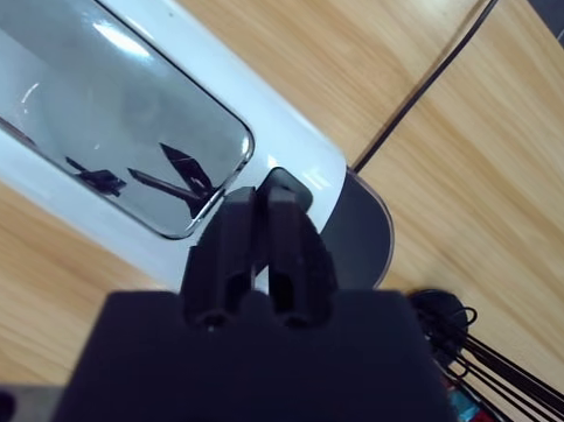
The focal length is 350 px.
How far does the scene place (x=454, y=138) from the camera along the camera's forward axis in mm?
391

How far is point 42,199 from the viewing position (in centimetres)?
11.8

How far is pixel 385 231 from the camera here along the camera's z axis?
7.80 inches

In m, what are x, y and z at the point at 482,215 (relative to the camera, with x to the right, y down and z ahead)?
(0.232, 0.005, 0.417)

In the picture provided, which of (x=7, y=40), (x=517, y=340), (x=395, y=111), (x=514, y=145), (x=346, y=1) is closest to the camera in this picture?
(x=7, y=40)

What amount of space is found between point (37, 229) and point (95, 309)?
0.09 metres

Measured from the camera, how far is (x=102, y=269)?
0.32m

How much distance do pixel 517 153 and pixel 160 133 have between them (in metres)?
0.43

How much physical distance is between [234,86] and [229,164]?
0.03 m

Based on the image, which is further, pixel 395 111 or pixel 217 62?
pixel 395 111

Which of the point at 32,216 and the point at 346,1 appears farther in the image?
the point at 346,1

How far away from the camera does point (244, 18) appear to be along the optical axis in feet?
1.04

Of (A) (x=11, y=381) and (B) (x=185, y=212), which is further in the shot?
(A) (x=11, y=381)

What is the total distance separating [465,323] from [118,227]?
42.5cm

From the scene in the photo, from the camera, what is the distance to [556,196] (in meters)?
0.44

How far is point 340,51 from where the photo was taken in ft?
1.13

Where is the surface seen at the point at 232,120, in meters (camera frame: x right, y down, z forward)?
(-0.017, -0.032, 0.120)

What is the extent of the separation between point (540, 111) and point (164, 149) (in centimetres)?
45.8

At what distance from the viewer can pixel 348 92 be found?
0.35 meters

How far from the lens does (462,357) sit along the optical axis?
0.38 meters

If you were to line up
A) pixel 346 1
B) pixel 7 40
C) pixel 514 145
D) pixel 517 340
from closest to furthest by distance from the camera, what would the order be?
pixel 7 40, pixel 346 1, pixel 514 145, pixel 517 340

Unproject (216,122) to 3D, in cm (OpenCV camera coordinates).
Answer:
(-2.3, -3.0, 11.8)

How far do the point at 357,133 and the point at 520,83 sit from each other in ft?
0.66
